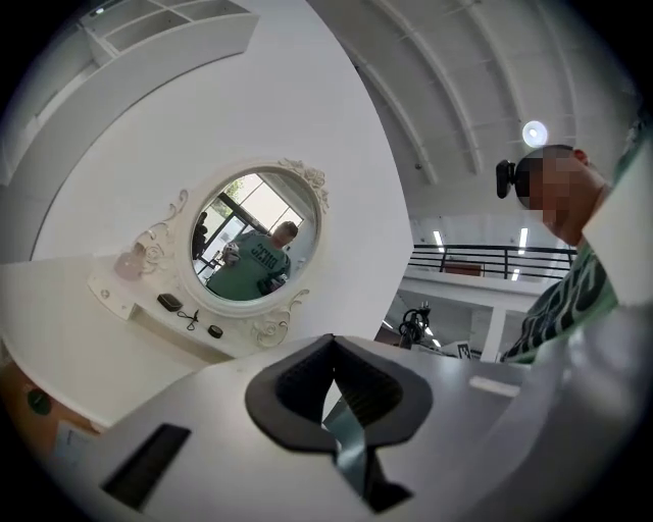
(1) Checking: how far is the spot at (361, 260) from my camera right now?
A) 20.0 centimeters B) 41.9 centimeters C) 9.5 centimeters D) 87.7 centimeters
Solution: D) 87.7 centimeters
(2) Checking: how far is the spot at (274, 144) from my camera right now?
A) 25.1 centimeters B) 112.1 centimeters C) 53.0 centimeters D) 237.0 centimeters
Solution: C) 53.0 centimeters
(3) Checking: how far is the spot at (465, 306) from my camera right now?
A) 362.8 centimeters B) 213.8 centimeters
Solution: B) 213.8 centimeters
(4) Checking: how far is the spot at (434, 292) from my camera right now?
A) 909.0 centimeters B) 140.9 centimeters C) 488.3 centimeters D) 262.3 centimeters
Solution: D) 262.3 centimeters
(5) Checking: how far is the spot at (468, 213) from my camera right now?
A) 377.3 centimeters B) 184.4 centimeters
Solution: A) 377.3 centimeters
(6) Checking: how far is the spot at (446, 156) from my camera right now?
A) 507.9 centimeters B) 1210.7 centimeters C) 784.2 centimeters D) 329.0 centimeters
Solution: D) 329.0 centimeters
